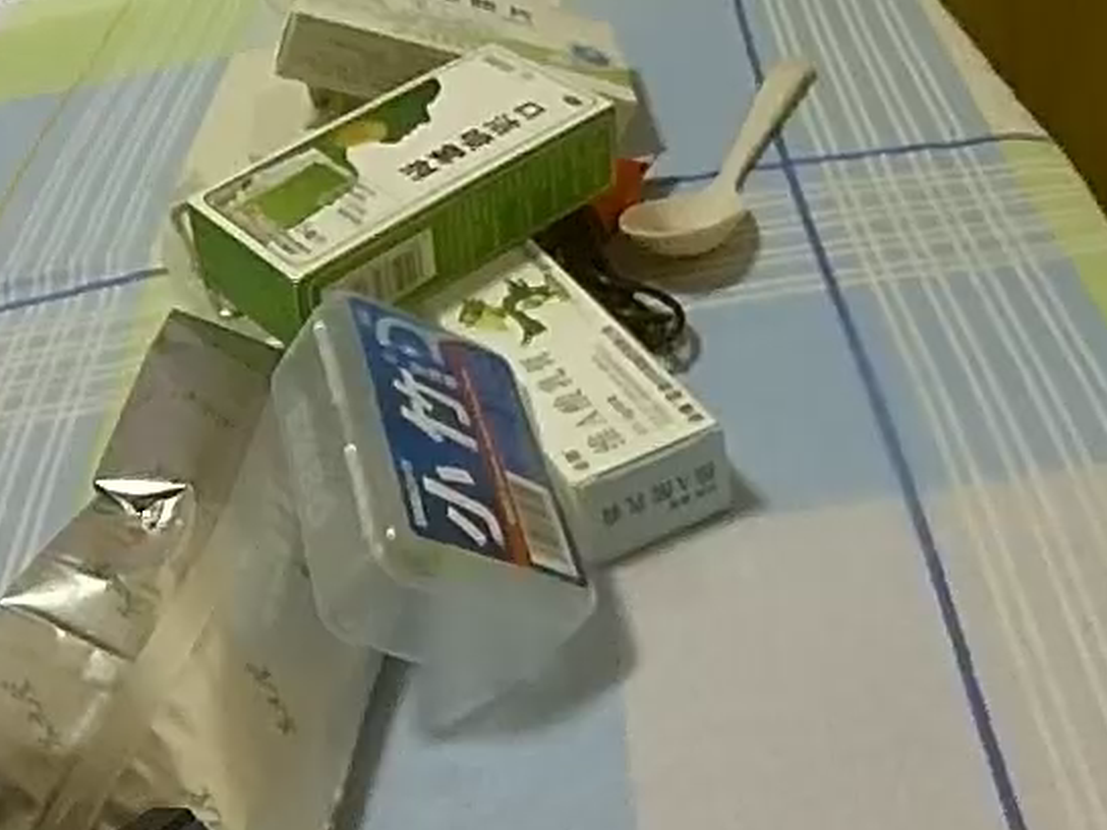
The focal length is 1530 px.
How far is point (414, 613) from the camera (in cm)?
31.0
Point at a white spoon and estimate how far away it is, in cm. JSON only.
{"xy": [682, 222], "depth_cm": 47.0}
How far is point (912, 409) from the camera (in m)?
0.407
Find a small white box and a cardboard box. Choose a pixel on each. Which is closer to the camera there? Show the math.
Small white box: pixel (625, 434), depth ≈ 36.4 cm
Cardboard box: pixel (456, 167), depth ≈ 41.6 cm
Comparison: 36.4 < 41.6
Answer: small white box
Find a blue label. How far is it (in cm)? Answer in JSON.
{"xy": [456, 424], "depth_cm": 33.6}
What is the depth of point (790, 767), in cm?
31.8
